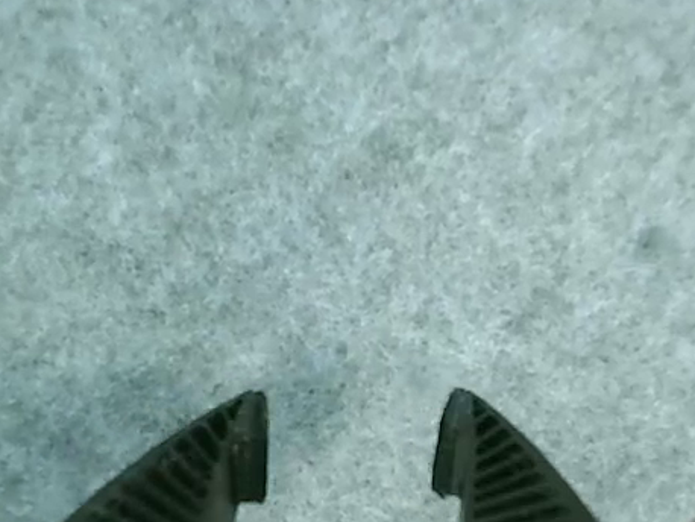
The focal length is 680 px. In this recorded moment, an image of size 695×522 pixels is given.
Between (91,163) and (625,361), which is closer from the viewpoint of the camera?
(91,163)

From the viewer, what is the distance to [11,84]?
12.9cm

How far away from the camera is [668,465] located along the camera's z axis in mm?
159

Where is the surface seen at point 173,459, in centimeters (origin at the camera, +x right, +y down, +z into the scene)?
(-2.7, 3.1, 10.4)

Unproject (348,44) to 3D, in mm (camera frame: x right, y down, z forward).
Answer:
(0, -43, 138)

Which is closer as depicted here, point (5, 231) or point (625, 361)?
point (5, 231)

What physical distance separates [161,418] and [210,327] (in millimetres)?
22

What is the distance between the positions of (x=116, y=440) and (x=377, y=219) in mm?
71

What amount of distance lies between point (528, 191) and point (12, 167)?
0.104 m

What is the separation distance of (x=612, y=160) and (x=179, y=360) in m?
0.100

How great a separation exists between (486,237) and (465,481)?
5.9 centimetres

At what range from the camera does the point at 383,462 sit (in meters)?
0.149

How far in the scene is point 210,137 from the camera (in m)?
0.136

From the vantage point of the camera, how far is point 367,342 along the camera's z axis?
0.145 metres

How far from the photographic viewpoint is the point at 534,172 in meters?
0.146

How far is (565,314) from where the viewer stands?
151 millimetres

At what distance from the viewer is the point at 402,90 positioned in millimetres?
140

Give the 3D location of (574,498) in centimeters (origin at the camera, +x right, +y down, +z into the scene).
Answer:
(3.1, 3.3, 9.5)

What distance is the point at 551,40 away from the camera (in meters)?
0.143

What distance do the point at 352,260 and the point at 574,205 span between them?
49mm
